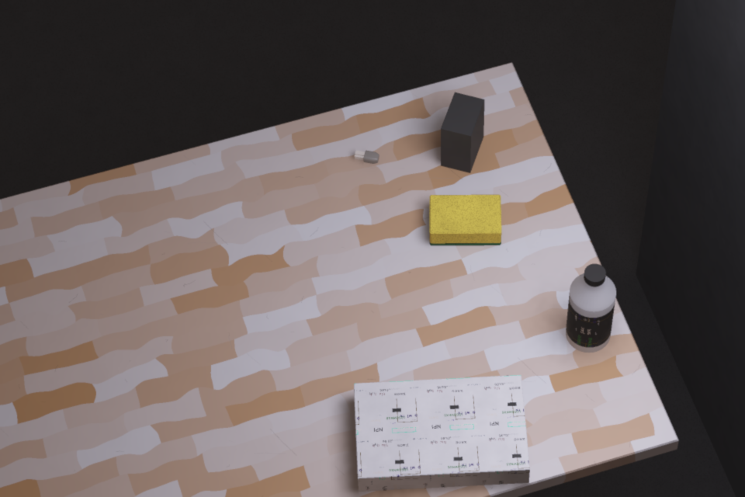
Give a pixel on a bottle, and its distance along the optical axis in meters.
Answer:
(590, 310), 2.917 meters

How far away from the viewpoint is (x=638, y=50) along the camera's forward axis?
430.6 centimetres

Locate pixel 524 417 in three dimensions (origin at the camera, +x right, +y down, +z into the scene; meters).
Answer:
(0.213, 0.236, 2.914)

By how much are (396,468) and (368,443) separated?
56mm

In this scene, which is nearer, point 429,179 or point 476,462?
point 476,462

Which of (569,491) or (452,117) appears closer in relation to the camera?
(452,117)

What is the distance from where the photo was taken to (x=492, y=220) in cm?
309.9

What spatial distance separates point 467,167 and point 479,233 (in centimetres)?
13.5

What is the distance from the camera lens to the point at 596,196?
411.3 cm

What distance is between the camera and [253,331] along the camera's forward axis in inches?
120.07

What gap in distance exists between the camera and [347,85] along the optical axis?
14.038 ft

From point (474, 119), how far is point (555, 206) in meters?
0.181

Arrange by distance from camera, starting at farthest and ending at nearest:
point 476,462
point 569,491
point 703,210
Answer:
point 569,491 → point 703,210 → point 476,462

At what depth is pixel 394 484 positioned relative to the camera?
2.890 m

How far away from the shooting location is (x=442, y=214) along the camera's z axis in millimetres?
3108

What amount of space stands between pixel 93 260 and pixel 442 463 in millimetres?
635

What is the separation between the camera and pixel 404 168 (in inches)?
125.94

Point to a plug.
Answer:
(367, 156)

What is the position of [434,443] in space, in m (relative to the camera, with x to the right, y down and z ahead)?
(0.087, 0.270, 2.896)
